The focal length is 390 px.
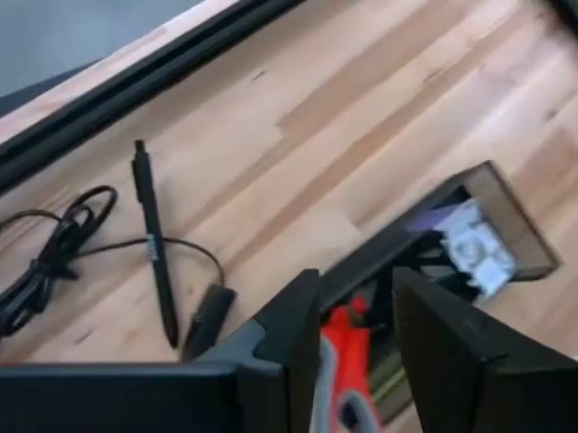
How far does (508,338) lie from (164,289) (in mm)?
254

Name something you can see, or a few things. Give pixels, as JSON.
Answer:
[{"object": "coiled dark cable", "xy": [23, 283]}]

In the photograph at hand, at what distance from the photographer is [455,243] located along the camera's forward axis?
0.321 metres

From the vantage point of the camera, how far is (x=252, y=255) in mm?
301

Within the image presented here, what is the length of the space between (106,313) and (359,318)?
0.567ft

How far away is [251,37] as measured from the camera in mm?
329

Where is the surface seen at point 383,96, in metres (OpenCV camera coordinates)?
(0.085, -0.107, 0.343)

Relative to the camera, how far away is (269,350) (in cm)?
6.2

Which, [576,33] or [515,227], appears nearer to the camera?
[515,227]

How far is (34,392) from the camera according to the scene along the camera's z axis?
0.123 ft

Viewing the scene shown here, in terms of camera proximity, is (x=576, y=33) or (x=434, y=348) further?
(x=576, y=33)

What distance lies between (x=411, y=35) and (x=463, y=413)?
14.59 inches

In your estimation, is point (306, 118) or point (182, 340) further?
point (306, 118)

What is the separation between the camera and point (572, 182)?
1.204ft

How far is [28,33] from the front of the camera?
3.823 feet

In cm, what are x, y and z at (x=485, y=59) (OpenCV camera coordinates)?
(19.7, -15.7, 37.1)

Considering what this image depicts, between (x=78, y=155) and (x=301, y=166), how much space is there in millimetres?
161

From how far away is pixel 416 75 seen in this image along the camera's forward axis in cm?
35.3
